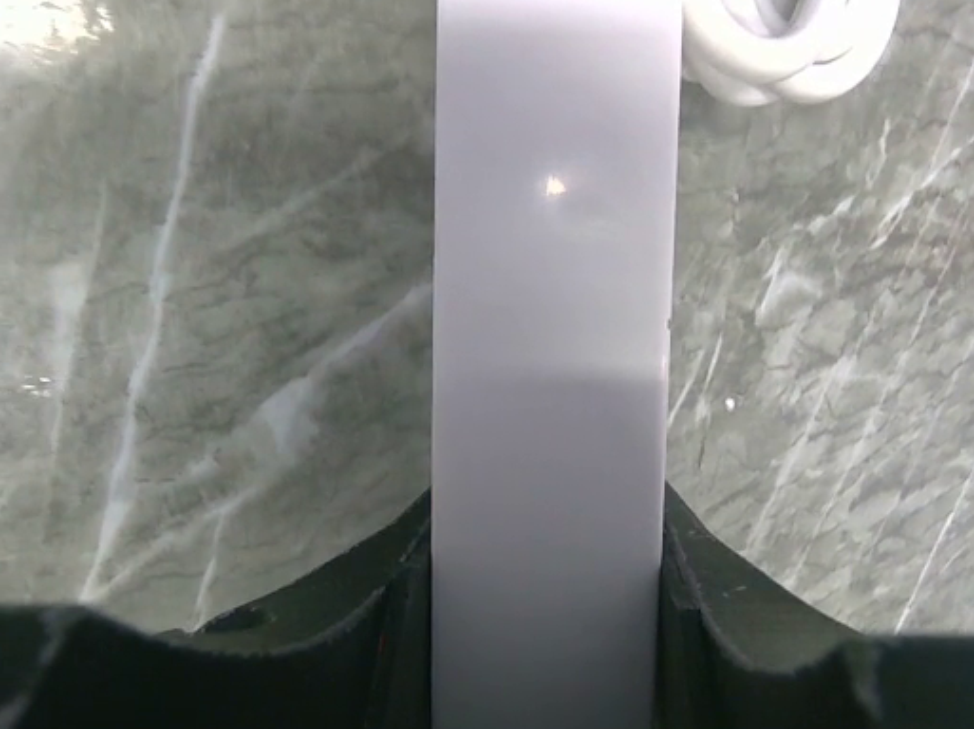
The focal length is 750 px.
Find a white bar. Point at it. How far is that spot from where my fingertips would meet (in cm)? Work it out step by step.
Where the fingertips would meet: pixel (561, 486), depth: about 14.9 cm
White bar: pixel (559, 31), depth: about 8.9 cm
Ahead = object depth - fingertip depth = 8.9 - 14.9 = -6.0 cm
Right of the fingertips: about 0.2 cm
Down from the fingertips: about -6.2 cm
Distance = sqrt(ahead^2 + right^2 + down^2) = sqrt((-6.0)^2 + 0.2^2 + (-6.2)^2) = 8.6 cm
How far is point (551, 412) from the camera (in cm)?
9.5
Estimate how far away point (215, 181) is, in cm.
13.4
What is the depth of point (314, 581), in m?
0.089
